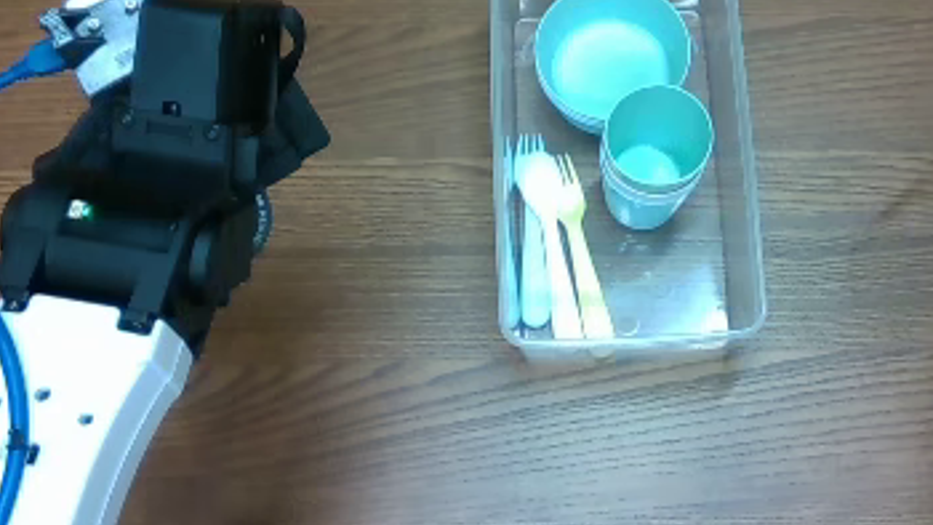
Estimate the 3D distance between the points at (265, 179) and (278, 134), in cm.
2.6
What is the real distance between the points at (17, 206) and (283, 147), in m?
0.186
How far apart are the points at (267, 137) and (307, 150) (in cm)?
3.4
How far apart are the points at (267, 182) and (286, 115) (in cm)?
4.0
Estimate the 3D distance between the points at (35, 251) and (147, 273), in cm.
4.4
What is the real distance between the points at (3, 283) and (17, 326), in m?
0.019
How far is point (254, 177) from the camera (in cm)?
54.6
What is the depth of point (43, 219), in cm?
46.7
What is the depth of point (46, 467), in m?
0.426
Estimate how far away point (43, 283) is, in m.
0.455
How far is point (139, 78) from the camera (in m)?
0.513
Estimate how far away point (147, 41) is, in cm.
51.0
